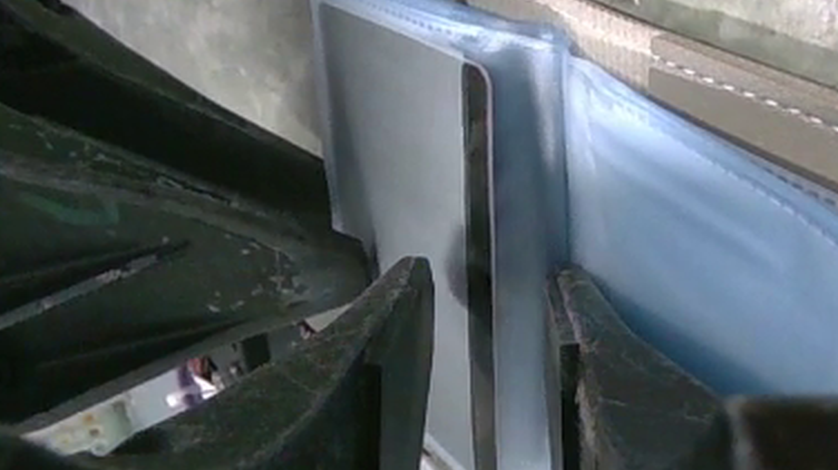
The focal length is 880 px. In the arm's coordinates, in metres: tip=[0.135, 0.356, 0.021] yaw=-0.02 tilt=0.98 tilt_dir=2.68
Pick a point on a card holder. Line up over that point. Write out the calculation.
Card holder: at (741, 268)
Going straight down, the gripper lands at: (504, 273)
Error right in the image: about 0.044 m
Error up in the image: about 0.023 m
Image right, in the arm's axes = (cos(yaw), sin(yaw)) = (cos(-0.02), sin(-0.02)) = (1.000, -0.020)
Image up, in the arm's axes = (-sin(yaw), cos(yaw)) = (0.020, 1.000)
Move = error right * image right + error up * image up = 0.044 * (1.000, -0.020) + 0.023 * (0.020, 1.000) = (0.044, 0.022) m
Target = tip + move = (0.135, 0.356) + (0.044, 0.022) = (0.179, 0.378) m
Length of the move = sqrt(0.044^2 + 0.022^2) = 0.049 m
Lined up before the move (within 0.02 m)? 0.049 >= 0.02, so no
